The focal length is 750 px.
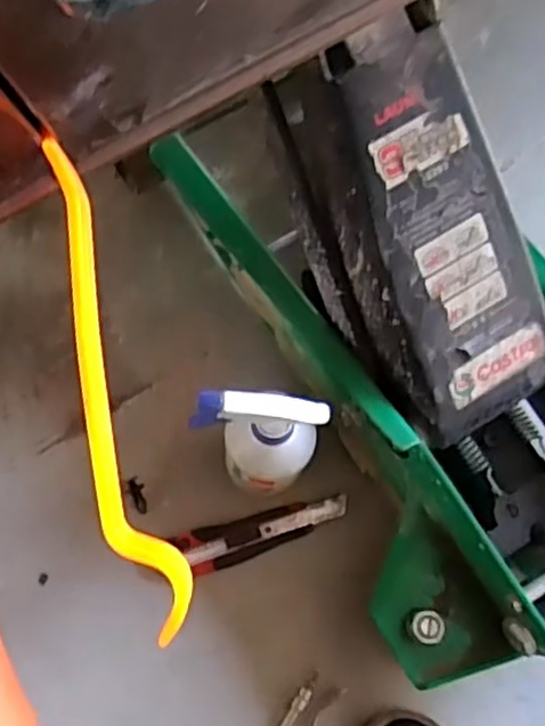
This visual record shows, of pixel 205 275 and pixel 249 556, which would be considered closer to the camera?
pixel 249 556

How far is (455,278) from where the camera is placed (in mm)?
551

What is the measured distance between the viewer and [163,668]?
2.112ft

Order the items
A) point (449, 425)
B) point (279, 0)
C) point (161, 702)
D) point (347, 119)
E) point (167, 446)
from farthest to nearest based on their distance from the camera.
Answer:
point (167, 446) > point (161, 702) > point (449, 425) > point (347, 119) > point (279, 0)

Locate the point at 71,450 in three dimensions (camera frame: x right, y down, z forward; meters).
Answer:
(-0.195, 0.085, 0.715)

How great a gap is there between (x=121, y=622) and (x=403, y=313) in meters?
0.37

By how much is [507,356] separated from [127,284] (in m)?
0.38

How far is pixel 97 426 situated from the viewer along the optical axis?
0.899 ft

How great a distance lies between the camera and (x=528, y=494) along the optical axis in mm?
627

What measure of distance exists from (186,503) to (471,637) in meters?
0.27

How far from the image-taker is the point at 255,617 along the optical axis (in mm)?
658

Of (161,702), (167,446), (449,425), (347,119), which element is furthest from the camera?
(167,446)

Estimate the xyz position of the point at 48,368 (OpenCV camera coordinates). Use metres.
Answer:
(-0.225, 0.006, 0.744)

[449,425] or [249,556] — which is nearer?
[449,425]

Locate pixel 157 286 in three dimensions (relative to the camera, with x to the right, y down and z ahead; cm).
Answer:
(-11.7, -7.7, 76.1)

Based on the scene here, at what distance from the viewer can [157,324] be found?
751 millimetres

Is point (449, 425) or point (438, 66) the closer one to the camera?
point (438, 66)

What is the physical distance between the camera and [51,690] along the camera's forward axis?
0.64 meters

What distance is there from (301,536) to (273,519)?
32mm

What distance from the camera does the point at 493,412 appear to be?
23.50 inches

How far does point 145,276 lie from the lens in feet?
2.50

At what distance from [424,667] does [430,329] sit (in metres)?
0.26

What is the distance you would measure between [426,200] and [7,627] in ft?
1.65
